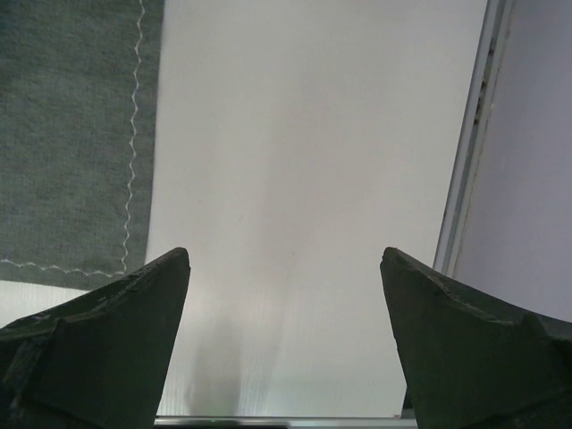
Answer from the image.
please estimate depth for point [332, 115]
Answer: 37.7 centimeters
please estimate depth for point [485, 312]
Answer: 8.0 centimeters
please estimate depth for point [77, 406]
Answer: 7.0 centimeters
